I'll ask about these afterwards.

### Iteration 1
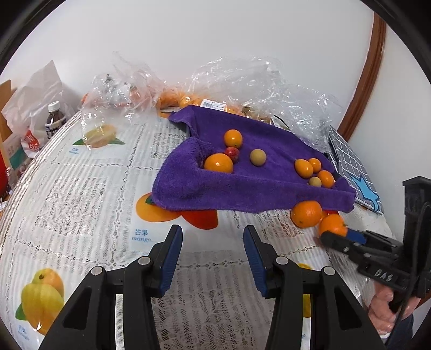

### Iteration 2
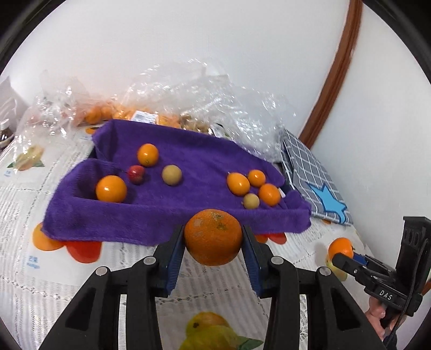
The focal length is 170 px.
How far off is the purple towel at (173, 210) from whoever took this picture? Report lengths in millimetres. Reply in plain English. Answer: The estimated depth of the purple towel at (173, 210) from the camera is 147 mm.
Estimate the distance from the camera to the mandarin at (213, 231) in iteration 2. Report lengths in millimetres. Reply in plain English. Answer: The mandarin at (213, 231) in iteration 2 has a depth from the camera of 101 mm.
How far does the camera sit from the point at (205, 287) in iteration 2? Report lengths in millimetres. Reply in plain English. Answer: Looking through the camera, the point at (205, 287) in iteration 2 is about 136 mm away.
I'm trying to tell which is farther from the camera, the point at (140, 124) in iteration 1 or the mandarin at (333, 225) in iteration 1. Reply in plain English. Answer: Between the mandarin at (333, 225) in iteration 1 and the point at (140, 124) in iteration 1, the one that lies farther from the camera is the point at (140, 124) in iteration 1.
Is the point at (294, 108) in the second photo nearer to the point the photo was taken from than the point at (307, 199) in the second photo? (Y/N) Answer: N
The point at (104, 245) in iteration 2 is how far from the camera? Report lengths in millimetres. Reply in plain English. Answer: The point at (104, 245) in iteration 2 appears at a camera distance of 126 mm.
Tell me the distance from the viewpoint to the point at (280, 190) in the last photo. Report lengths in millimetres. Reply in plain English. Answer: Looking through the camera, the point at (280, 190) in the last photo is about 308 mm away.
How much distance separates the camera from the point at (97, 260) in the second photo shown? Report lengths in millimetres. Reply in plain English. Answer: Measured from the camera, the point at (97, 260) in the second photo shown is 111 mm away.
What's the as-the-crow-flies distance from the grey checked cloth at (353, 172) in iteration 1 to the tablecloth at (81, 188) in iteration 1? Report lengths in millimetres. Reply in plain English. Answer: Between the grey checked cloth at (353, 172) in iteration 1 and the tablecloth at (81, 188) in iteration 1, the distance is 639 mm.
